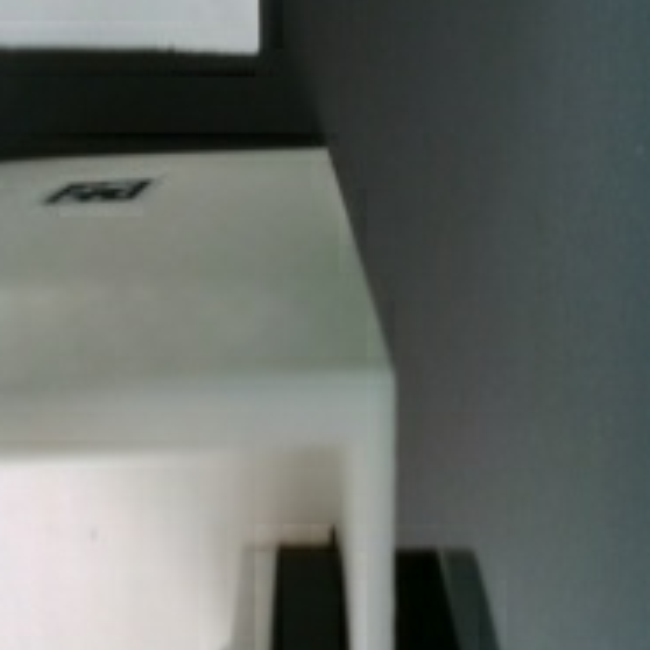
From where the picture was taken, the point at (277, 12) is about 166 mm away.
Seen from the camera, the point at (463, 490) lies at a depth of 192 mm.
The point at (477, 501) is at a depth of 193 mm.
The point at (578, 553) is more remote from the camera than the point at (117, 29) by 35 mm.
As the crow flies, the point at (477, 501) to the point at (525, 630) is 35 mm.
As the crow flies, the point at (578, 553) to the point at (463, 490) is 44 mm.
